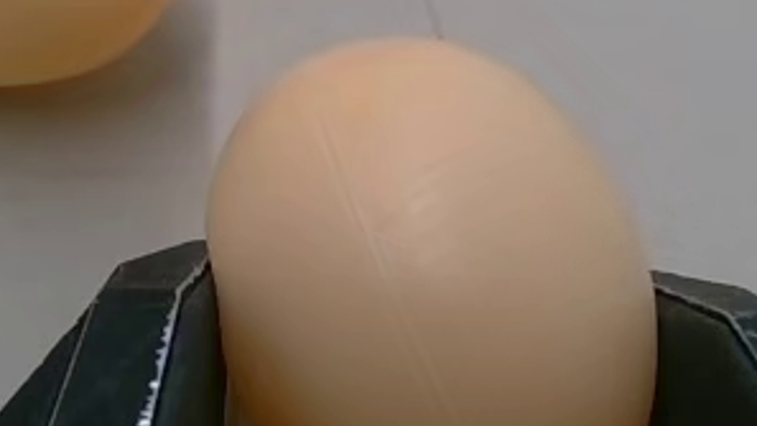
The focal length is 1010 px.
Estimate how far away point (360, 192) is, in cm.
7.9
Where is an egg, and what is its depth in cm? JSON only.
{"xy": [429, 264], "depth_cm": 7.6}
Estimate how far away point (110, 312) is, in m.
0.08
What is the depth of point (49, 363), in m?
0.07
